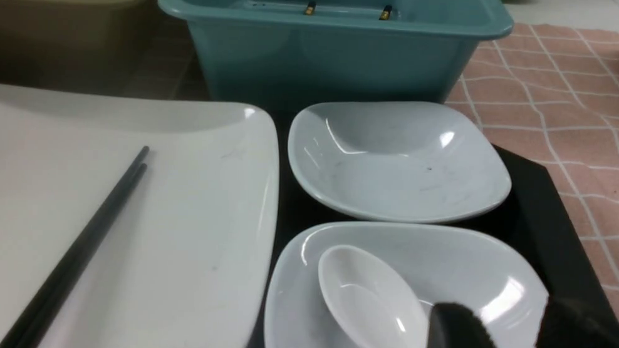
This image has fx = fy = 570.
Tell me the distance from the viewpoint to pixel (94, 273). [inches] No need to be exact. Pixel (94, 273) sits about 12in away.
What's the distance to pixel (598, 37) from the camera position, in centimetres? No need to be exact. 61cm or so.
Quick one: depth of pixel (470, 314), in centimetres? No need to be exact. Somewhere near 10cm.
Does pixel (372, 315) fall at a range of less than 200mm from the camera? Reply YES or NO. NO
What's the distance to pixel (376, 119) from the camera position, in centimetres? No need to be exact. The depth is 40cm.
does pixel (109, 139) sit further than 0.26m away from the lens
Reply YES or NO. YES
